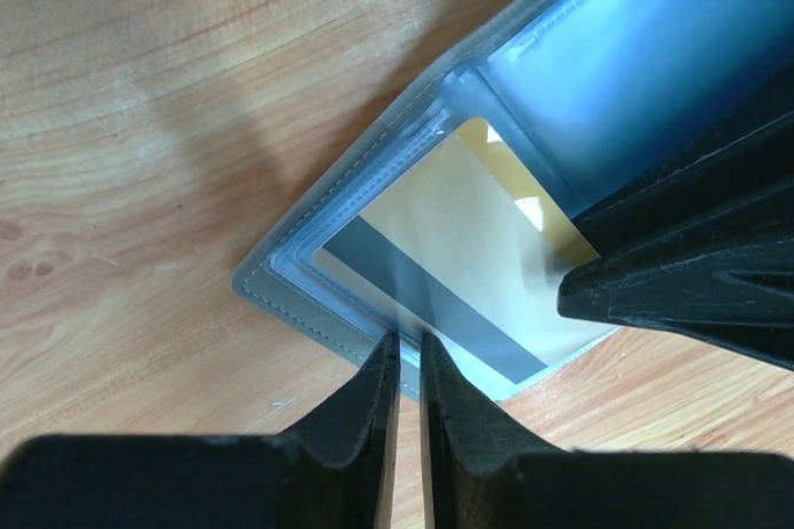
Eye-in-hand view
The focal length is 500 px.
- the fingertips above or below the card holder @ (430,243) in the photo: Below
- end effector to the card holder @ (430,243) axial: 0.8 centimetres
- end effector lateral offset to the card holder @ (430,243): Right 0.6 centimetres
